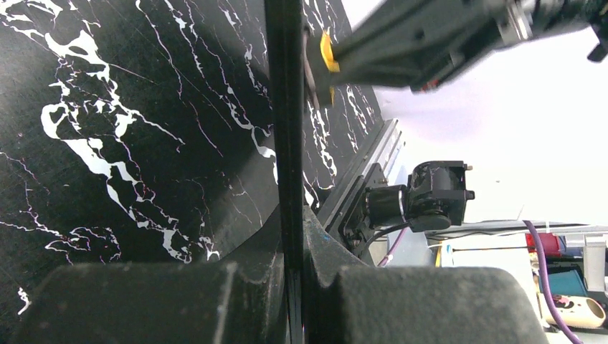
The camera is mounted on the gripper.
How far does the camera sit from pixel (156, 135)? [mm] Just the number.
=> 225
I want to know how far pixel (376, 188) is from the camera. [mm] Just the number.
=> 484
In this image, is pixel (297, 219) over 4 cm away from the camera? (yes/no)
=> yes
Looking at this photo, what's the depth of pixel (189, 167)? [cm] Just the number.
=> 24
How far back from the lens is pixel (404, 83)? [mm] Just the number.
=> 242
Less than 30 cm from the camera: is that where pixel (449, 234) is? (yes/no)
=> no
